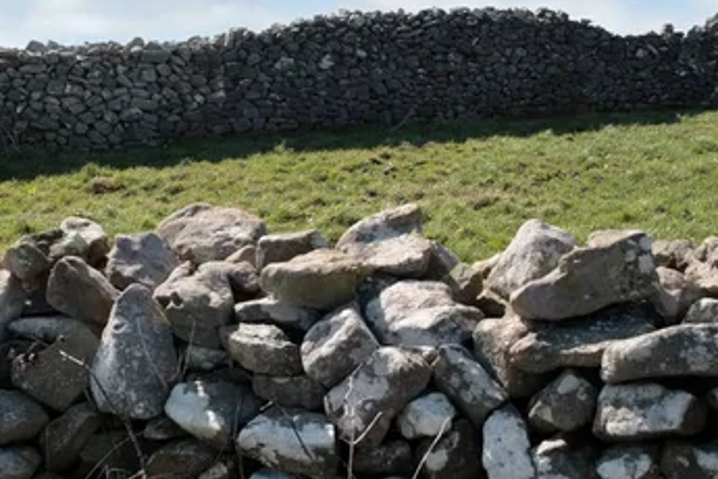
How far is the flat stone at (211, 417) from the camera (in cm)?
389.8
